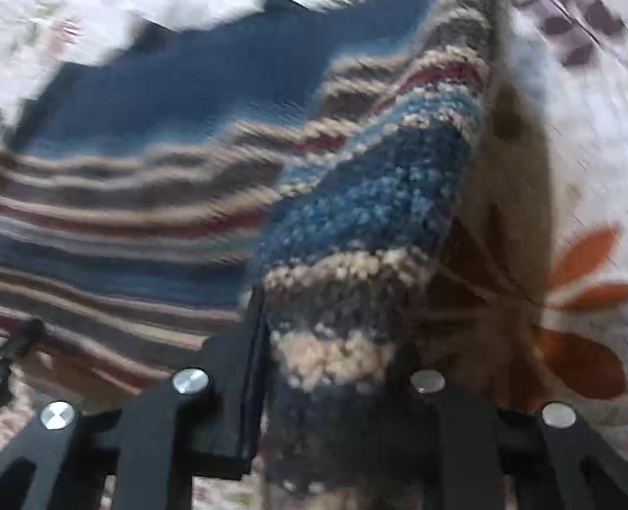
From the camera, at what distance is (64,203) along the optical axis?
30.2cm

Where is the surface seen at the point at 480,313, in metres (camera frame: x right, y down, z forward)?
(0.081, 0.030, 0.206)

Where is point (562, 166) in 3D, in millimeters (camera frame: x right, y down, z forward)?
(127, -42, 197)

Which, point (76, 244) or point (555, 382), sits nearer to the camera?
point (555, 382)

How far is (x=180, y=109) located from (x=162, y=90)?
0.099 ft

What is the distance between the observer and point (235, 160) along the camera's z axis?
0.241 meters

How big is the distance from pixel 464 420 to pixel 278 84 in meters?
0.222

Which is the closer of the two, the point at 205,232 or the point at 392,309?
the point at 392,309

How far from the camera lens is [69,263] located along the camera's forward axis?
29.3 cm

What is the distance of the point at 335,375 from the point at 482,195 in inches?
6.36

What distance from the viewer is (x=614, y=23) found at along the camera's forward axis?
0.619ft

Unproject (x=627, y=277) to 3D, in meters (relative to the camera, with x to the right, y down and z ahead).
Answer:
(0.152, 0.016, 0.175)

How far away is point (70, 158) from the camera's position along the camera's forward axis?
0.308 m

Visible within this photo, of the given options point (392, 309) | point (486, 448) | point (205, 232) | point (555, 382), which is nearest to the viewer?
point (486, 448)

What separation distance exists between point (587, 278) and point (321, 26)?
0.685 feet

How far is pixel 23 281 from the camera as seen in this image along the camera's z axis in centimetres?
31.0

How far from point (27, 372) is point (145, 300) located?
169mm

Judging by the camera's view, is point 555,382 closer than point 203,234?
Yes

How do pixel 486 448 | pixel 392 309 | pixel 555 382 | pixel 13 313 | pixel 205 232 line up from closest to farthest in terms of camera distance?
pixel 486 448, pixel 392 309, pixel 555 382, pixel 205 232, pixel 13 313

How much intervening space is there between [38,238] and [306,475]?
1.065ft

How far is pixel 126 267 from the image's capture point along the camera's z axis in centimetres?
27.3

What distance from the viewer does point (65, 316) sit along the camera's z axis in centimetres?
28.8

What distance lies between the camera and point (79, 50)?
395 mm
